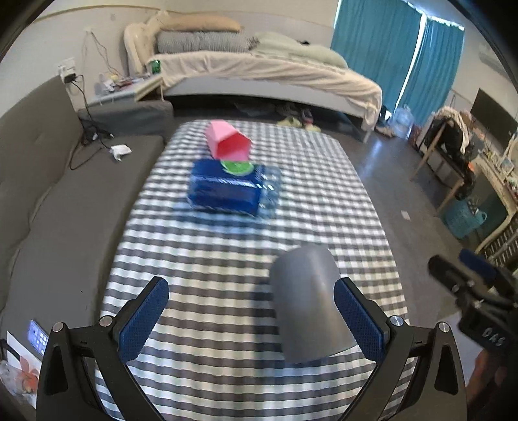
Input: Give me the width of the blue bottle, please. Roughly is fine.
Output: roughly 6 cm
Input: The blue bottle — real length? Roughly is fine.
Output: roughly 11 cm
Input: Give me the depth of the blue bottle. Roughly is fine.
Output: roughly 22 cm
